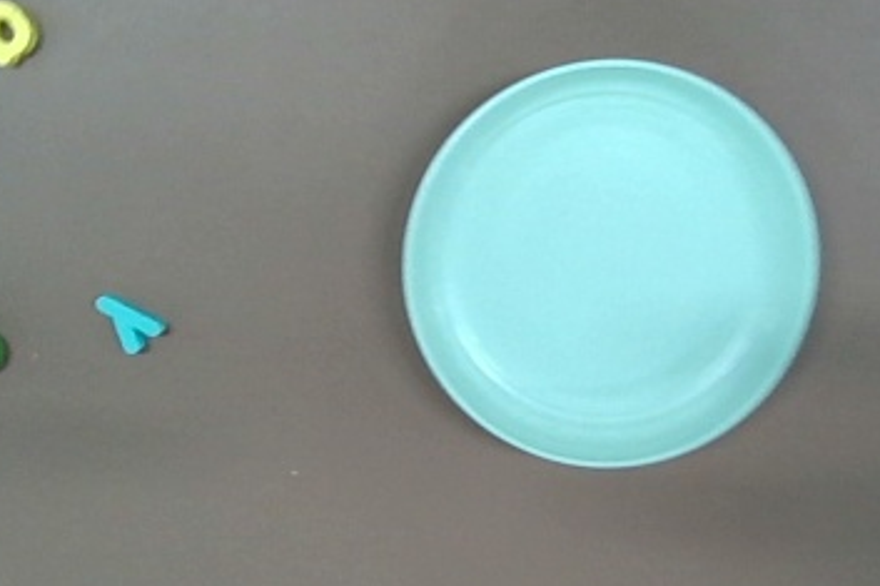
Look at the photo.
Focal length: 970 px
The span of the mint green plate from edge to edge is 19.9 centimetres.
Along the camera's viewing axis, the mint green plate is 48.1 centimetres out.
